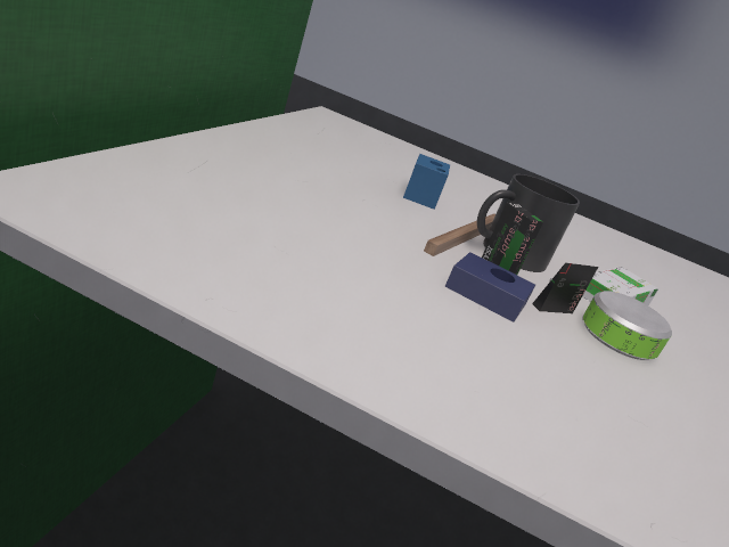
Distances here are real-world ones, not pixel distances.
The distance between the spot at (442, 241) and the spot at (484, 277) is 100 millimeters.
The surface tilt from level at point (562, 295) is 90°.
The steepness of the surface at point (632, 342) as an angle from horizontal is 90°.
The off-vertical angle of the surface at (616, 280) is 90°.
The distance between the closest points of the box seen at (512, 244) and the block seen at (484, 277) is 9 millimeters.
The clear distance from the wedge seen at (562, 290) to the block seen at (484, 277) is 11 millimeters.
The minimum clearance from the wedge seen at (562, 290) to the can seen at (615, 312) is 10 millimeters.
